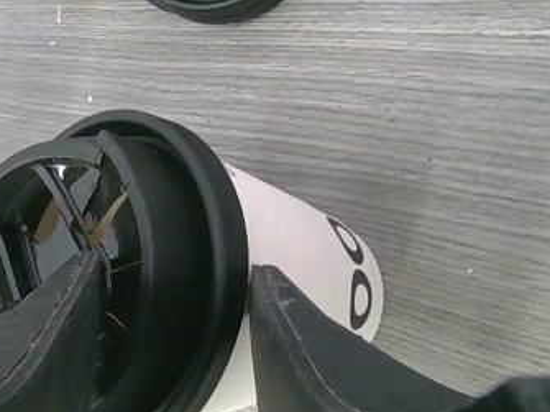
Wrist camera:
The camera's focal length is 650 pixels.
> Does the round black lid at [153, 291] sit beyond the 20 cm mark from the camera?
No
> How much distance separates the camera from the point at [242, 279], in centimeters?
Approximately 14.2 cm
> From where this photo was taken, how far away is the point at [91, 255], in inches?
Approximately 5.6 in
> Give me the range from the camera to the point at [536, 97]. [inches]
Approximately 8.5 in
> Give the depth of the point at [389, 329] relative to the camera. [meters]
Approximately 0.232 m
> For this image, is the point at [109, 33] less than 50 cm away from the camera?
Yes
